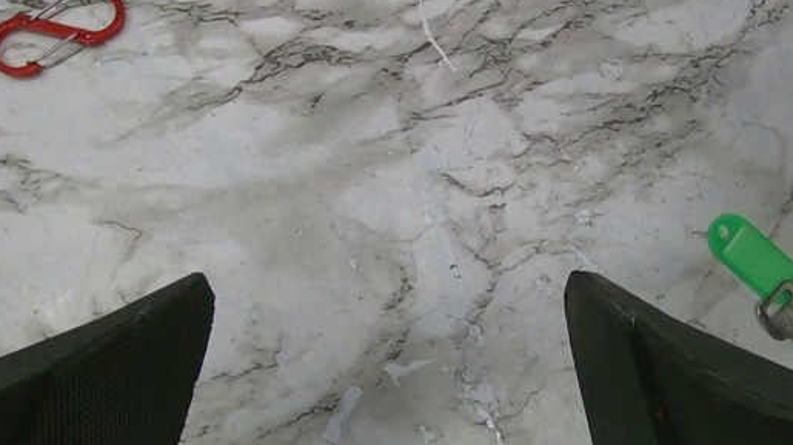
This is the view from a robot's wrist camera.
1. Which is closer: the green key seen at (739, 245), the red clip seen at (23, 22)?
The red clip sits closer.
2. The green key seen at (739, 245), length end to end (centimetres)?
Best guess, 4.1 cm.
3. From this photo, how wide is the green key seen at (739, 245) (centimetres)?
2.3 cm
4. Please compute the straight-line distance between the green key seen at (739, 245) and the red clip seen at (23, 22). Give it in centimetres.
About 30.2 cm.
